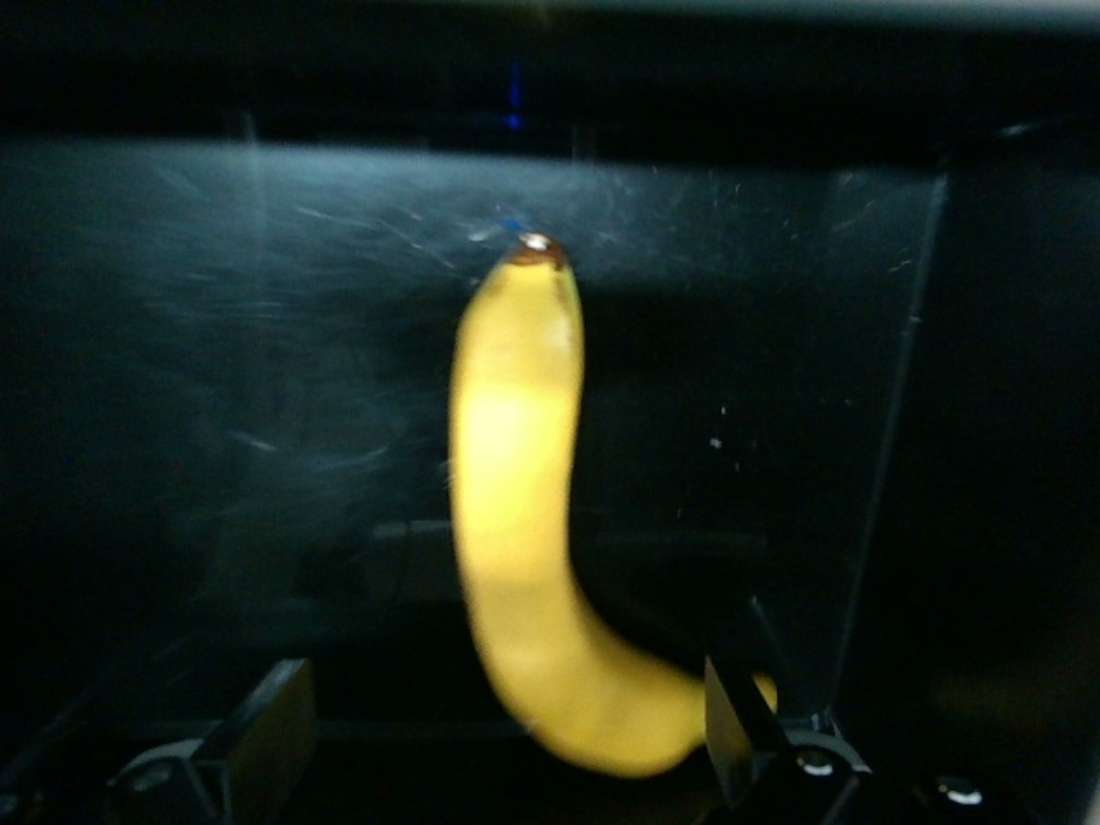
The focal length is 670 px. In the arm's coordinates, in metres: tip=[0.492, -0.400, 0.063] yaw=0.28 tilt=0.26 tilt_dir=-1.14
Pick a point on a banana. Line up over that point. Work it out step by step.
Banana: at (605, 705)
Spot straight below the gripper: (515, 589)
Offset right in the image ≈ 0.027 m
Offset up in the image ≈ -0.047 m
Image right, in the arm's axes = (cos(yaw), sin(yaw)) = (cos(0.28), sin(0.28)) = (0.961, 0.276)
Image up, in the arm's axes = (-sin(yaw), cos(yaw)) = (-0.276, 0.961)
Move = offset right × image right + offset up × image up = 0.027 × (0.961, 0.276) + (-0.047) × (-0.276, 0.961) = (0.039, -0.038) m
New position = tip + move = (0.492, -0.400) + (0.039, -0.038) = (0.531, -0.438) m
Distance to move = √(0.039² + (-0.038)²) = 0.054 m
Lined up to begin with (within 0.02 m)? 0.054 ≥ 0.02, so no
